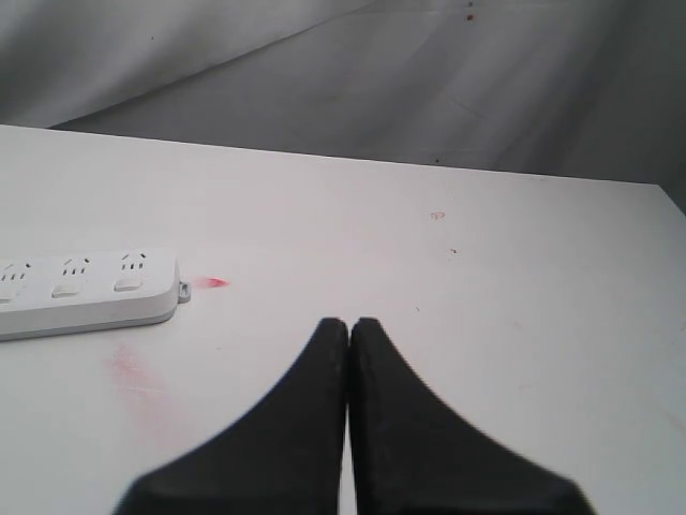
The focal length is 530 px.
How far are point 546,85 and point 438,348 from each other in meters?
0.65

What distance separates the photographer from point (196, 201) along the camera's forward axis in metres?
0.58

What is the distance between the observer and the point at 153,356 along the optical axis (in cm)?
38.1

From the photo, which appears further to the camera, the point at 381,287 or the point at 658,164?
the point at 658,164

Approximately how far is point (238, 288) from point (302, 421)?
391 mm

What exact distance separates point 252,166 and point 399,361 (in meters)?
0.59

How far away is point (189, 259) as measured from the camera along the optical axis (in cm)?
48.7

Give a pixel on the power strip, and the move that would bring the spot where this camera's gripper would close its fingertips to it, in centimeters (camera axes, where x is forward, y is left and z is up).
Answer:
(87,291), offset (26.7, 18.7, -0.7)

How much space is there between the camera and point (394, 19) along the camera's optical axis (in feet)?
2.85

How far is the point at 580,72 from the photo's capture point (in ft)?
2.85

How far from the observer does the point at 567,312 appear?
456 mm

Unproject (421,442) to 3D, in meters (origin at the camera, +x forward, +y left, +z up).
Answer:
(0.068, -0.010, -0.026)

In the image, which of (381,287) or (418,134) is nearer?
(381,287)

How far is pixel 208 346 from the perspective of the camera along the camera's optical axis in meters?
0.39

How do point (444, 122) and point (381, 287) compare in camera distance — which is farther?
point (444, 122)

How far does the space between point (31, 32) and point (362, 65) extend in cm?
56.5

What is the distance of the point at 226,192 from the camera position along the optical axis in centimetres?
60.0

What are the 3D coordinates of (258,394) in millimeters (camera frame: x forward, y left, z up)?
(359, 56, -108)
